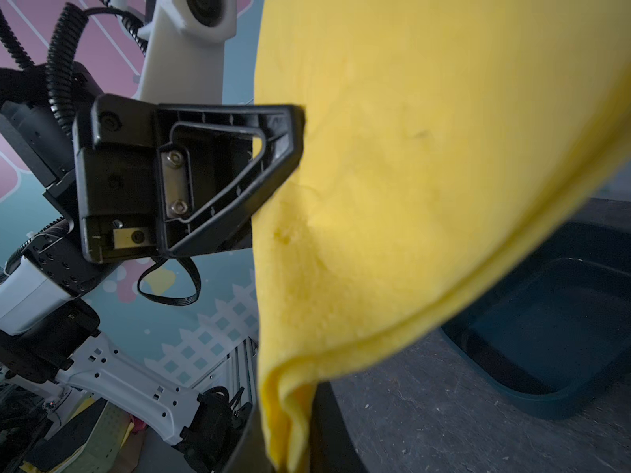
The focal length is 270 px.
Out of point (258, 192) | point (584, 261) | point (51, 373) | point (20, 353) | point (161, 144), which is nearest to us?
point (258, 192)

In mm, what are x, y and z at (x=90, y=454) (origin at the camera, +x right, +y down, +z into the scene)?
(-486, 441, 554)

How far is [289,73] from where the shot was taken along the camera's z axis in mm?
83

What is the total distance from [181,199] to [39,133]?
0.126 m

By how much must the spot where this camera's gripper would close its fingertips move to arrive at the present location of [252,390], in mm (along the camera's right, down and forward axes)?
(-138, 279, 509)

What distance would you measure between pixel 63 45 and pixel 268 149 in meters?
0.137

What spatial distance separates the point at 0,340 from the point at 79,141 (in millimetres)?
357

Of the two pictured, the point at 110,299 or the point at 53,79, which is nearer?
the point at 53,79

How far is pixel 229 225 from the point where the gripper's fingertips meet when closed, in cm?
5.9

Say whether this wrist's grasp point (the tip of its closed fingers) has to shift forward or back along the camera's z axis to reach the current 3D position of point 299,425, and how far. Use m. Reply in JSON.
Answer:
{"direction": "back", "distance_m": 0.029}

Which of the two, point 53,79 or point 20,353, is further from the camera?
point 20,353

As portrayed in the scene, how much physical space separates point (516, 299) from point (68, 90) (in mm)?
549

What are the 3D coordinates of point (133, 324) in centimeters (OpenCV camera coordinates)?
(-47.2, 21.3, 66.1)

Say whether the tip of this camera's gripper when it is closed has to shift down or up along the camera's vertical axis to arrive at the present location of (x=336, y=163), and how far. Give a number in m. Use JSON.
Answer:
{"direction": "up", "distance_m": 0.064}

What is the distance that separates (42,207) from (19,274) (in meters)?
0.442

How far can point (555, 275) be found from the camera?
0.420 metres

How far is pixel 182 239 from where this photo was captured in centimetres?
11.1

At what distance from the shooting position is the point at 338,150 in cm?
6.3

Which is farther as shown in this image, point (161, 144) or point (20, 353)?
point (20, 353)

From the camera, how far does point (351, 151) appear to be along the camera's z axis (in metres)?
0.059

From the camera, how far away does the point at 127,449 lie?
0.631 metres

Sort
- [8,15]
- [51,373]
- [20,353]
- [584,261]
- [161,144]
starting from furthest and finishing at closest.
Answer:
[8,15], [584,261], [51,373], [20,353], [161,144]

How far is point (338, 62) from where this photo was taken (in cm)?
6.3

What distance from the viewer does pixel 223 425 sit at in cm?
42.4

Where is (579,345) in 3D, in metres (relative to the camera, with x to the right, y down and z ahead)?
(0.317, 0.122, 0.347)

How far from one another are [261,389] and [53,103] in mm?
169

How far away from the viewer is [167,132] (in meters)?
0.114
